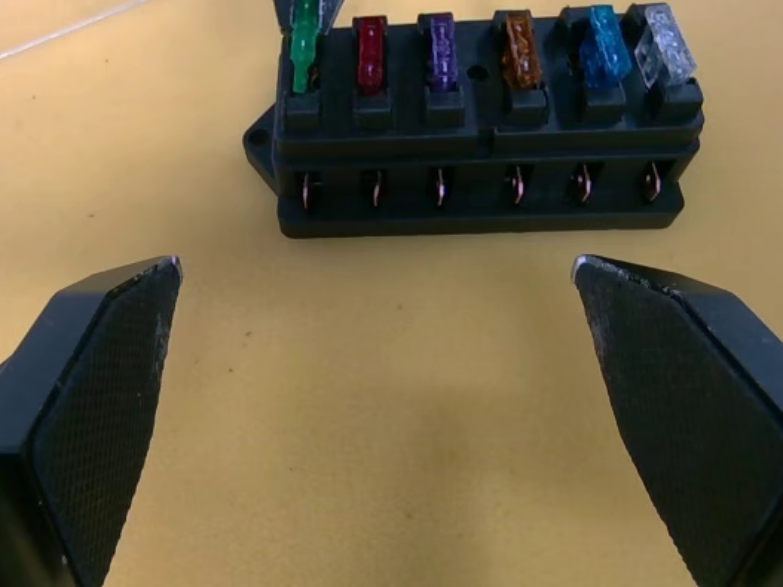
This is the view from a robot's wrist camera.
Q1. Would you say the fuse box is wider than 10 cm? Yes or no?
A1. no

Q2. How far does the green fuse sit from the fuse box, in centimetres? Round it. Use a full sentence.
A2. The vector from the fuse box to the green fuse has a length of 4 cm.

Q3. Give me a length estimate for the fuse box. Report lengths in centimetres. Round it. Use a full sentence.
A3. In the real world, the longest dimension of the fuse box is about 10 cm.

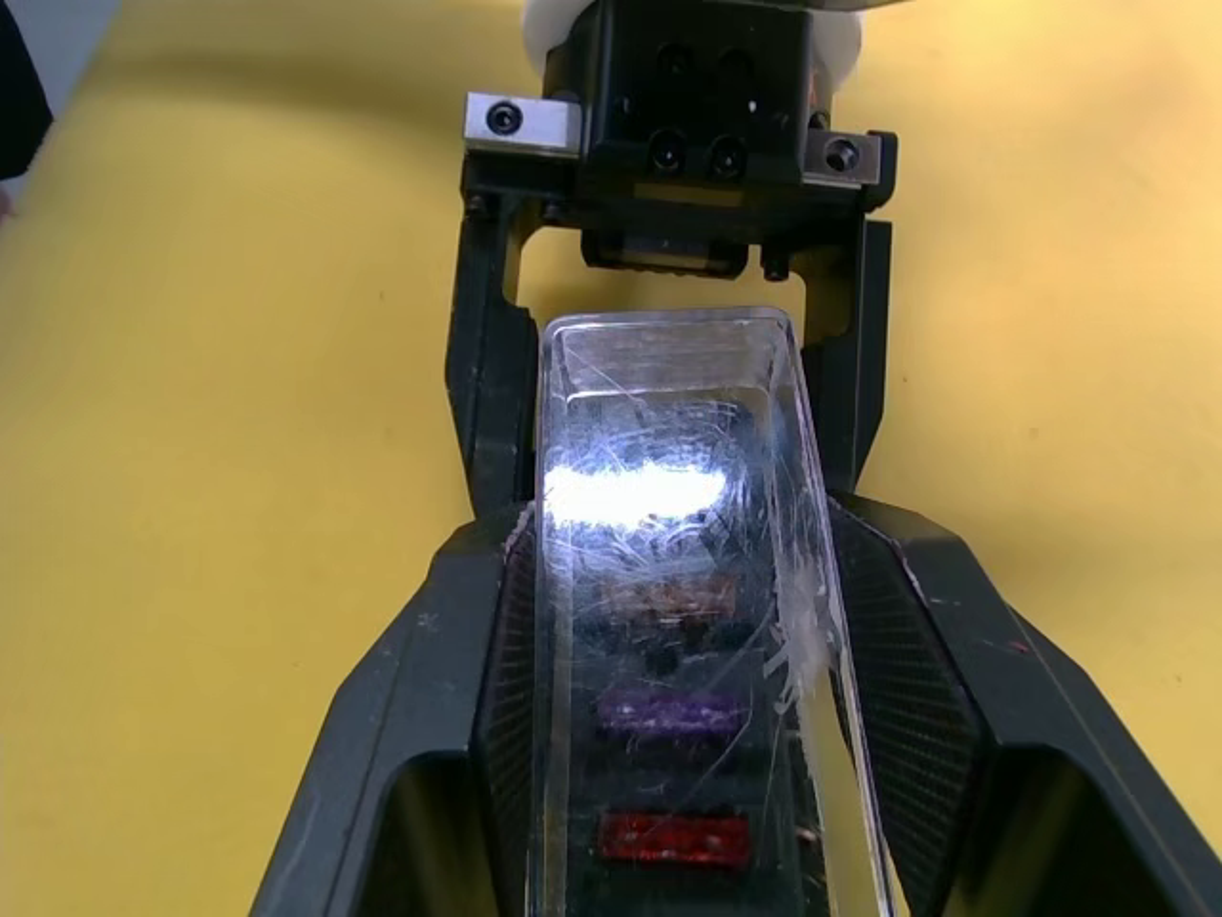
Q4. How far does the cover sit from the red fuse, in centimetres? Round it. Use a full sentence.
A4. The vector from the red fuse to the cover has a length of 3 cm.

